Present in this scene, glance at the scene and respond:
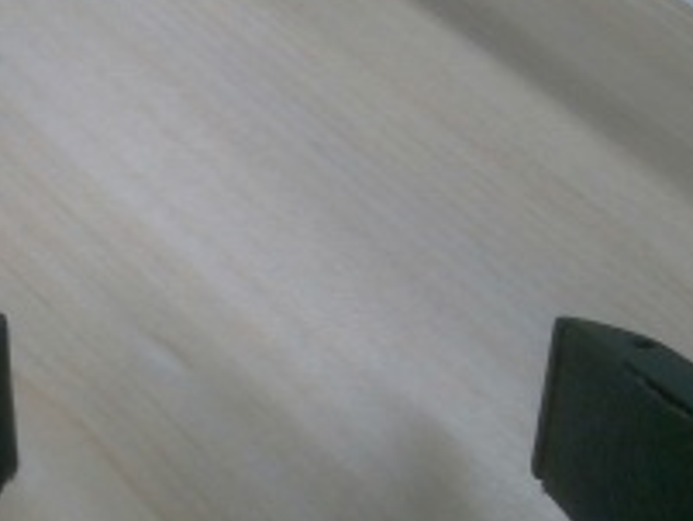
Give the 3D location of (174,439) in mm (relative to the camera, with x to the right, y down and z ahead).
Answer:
(-30, 31, 125)

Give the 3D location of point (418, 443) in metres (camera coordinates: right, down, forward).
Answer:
(0.012, 0.031, 0.131)

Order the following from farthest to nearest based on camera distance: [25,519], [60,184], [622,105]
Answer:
[622,105], [60,184], [25,519]

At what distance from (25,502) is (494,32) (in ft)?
0.42

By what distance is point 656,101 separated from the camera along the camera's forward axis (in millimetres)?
161

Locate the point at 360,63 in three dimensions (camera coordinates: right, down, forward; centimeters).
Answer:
(0.2, -3.9, 15.5)

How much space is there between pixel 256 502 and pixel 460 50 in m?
0.10

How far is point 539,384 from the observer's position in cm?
13.8

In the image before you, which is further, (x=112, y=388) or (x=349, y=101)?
(x=349, y=101)

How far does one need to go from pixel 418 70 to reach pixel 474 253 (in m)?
0.04

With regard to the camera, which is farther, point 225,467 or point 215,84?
point 215,84

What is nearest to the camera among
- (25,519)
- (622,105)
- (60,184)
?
(25,519)

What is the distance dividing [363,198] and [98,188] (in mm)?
51

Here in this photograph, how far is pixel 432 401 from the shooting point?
134 millimetres

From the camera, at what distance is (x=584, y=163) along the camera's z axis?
0.505 ft

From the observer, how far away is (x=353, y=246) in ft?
0.47

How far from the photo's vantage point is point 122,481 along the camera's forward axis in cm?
12.2

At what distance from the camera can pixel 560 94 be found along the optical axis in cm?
15.9

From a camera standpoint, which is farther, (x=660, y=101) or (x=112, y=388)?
(x=660, y=101)

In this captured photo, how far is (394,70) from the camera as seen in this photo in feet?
0.51

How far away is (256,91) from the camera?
0.492 feet

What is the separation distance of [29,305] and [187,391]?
0.03 m

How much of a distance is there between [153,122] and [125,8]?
0.090ft
